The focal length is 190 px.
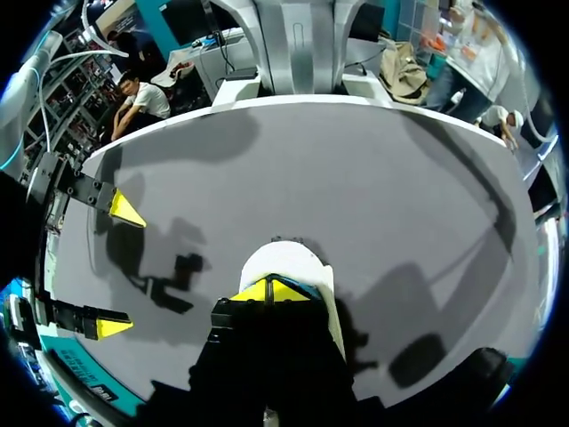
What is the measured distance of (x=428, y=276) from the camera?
18.2 centimetres

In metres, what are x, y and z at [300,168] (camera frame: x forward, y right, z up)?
(0.265, 0.032, 0.064)

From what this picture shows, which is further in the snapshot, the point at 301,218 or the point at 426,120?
the point at 426,120

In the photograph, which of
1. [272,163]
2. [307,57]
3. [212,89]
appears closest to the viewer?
[272,163]

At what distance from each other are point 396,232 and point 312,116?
0.242 metres

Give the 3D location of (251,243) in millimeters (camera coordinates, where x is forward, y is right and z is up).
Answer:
(233, -34, -38)

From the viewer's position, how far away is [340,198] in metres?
0.240

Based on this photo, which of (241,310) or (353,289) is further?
(353,289)

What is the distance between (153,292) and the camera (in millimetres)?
221

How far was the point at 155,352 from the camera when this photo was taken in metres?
0.182

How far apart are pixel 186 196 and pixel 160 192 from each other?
0.065m

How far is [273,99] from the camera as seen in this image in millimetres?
344

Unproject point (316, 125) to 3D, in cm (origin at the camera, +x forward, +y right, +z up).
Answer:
(29.6, 6.7, 15.0)

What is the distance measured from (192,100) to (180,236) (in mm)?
1784

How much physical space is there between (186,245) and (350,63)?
3.512 feet

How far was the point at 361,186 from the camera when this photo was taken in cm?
24.3

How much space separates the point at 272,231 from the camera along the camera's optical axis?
0.235m

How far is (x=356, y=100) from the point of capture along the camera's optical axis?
318 mm

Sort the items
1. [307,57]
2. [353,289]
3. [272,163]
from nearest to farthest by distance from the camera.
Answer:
[353,289] → [272,163] → [307,57]

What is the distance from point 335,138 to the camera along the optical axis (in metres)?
0.280

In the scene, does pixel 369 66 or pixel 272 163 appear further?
pixel 369 66

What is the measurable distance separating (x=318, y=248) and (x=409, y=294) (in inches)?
5.46

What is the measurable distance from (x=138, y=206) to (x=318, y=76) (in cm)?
65.0
